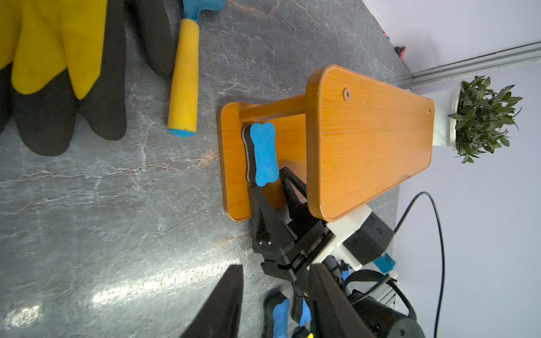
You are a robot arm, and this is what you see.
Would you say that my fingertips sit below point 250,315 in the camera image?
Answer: No.
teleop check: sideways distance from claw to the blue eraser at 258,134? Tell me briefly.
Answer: Probably 1.6cm left.
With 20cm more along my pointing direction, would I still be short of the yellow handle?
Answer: No.
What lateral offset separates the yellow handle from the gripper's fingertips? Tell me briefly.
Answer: From here, 8.1cm left.
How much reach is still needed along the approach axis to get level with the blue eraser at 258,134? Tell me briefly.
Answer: 14.9cm forward.
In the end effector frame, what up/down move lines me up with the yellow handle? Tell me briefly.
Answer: I'd say 7.0cm up.
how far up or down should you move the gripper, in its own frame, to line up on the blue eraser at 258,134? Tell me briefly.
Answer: Estimate: 2.0cm up.
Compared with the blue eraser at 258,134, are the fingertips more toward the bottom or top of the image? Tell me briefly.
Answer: The fingertips are nearer the bottom of the image than the blue eraser at 258,134.
